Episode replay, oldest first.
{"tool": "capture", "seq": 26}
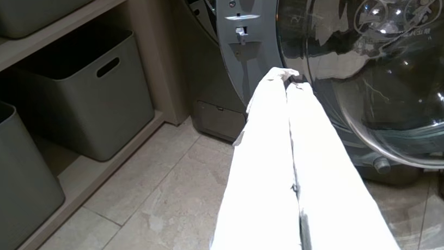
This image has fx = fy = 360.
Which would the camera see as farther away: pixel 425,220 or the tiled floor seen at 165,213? tiled floor seen at 165,213
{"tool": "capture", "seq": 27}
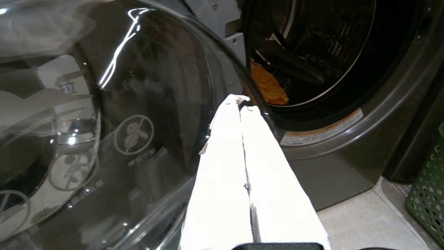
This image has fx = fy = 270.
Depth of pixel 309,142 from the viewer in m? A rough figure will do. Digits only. 0.69
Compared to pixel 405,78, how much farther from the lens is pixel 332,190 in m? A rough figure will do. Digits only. 0.15
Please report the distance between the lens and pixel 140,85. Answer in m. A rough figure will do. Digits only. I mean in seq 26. 1.12
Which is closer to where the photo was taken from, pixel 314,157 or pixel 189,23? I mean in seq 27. pixel 189,23
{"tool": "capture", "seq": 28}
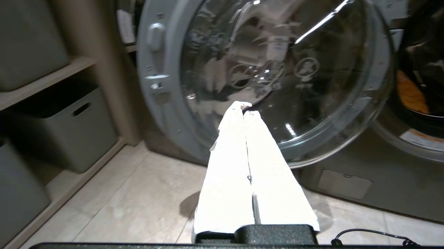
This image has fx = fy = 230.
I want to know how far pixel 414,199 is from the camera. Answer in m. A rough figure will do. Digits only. 0.76
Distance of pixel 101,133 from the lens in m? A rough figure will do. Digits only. 1.03
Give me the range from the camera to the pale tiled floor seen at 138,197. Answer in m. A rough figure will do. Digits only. 0.93
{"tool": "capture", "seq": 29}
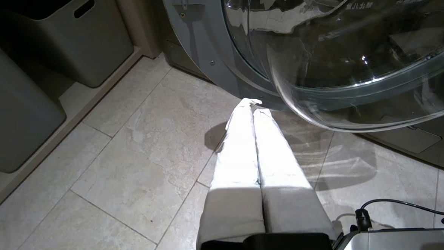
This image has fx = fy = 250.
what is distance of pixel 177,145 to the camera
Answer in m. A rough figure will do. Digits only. 0.86
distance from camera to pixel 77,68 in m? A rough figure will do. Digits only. 0.89
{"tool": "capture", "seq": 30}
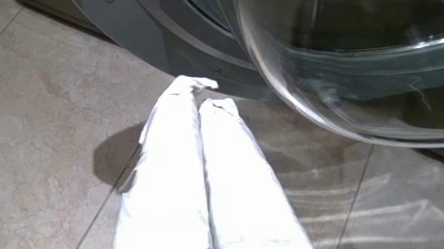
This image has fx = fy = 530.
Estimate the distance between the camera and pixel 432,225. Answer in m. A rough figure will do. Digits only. 0.84
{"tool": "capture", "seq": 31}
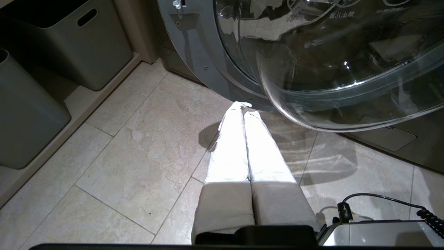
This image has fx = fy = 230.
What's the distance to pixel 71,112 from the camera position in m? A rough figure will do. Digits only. 0.89
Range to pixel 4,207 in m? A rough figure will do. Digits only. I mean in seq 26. 0.86
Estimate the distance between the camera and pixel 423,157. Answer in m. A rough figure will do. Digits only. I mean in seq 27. 0.90
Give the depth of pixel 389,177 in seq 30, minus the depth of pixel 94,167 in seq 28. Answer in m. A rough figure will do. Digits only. -0.15
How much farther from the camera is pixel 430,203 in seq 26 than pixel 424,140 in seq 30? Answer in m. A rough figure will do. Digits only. 0.48
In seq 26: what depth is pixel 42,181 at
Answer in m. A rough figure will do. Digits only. 0.92
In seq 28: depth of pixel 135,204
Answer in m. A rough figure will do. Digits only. 0.90
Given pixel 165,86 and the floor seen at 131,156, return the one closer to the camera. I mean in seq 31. floor seen at 131,156
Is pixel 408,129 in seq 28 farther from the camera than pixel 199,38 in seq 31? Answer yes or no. yes
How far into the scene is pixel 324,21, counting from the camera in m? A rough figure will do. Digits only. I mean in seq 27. 0.95
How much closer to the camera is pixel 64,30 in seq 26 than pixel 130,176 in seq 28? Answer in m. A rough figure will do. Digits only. 0.15
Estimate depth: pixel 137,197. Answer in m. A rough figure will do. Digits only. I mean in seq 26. 1.03
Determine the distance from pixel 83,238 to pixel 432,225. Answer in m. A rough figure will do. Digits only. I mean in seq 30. 0.52
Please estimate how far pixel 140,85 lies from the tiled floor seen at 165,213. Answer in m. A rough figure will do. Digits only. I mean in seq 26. 0.40
